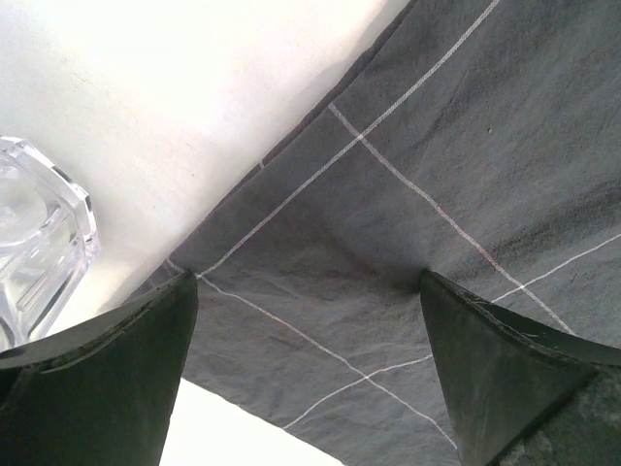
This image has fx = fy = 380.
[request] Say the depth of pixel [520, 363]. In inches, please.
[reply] Approximately 3.1 inches.
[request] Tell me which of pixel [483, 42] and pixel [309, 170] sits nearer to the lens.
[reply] Pixel [483, 42].
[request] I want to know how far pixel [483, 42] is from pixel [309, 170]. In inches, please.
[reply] Approximately 2.4 inches.
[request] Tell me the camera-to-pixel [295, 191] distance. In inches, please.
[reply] Approximately 5.0 inches.
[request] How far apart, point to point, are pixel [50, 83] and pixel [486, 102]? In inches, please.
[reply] Approximately 5.1 inches.
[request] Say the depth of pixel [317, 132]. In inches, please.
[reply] Approximately 4.5 inches.
